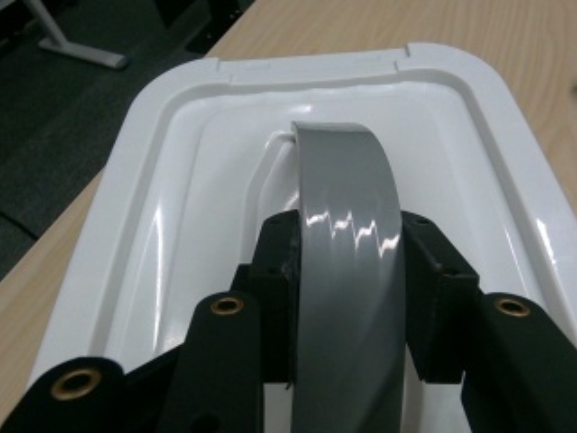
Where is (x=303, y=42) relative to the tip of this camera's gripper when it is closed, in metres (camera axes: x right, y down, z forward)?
(0.001, -0.199, 0.316)

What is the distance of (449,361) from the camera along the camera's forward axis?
0.078 metres

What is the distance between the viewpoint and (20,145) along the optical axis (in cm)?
148.8

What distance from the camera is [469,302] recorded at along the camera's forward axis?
7.4 cm

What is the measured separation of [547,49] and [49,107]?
173.6 cm

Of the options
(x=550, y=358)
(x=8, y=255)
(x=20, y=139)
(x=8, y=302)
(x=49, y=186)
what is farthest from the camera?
(x=20, y=139)

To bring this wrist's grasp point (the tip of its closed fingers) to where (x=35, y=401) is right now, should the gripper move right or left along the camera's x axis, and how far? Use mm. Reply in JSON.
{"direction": "left", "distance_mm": 51}

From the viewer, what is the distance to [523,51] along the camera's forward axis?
368mm

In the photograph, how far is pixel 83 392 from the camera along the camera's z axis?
0.188ft

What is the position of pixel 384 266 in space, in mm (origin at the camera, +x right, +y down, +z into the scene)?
(23, 12, 91)

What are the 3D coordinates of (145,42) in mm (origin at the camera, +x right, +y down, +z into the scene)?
(-631, -770, 1760)

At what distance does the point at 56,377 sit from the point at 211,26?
1.877 m

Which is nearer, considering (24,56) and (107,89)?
(107,89)

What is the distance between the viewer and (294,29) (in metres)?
0.445

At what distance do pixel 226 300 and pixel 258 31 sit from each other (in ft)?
1.460

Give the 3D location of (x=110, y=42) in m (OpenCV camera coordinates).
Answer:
(-0.799, -0.786, 1.803)

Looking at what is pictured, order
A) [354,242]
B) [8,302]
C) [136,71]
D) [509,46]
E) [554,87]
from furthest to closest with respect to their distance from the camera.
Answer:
[136,71]
[509,46]
[554,87]
[8,302]
[354,242]

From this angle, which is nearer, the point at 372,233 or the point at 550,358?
the point at 550,358

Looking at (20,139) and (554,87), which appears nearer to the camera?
(554,87)

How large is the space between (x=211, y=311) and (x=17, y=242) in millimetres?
1416

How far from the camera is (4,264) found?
1195 mm

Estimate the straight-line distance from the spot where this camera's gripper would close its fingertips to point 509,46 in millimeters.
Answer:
377

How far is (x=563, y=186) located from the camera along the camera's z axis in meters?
0.279

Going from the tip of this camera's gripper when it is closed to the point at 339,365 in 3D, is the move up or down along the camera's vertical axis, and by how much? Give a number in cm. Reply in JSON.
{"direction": "down", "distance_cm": 2.5}

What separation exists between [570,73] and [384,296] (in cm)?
37.8

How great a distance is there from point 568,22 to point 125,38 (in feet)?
6.082

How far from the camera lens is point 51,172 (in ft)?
4.531
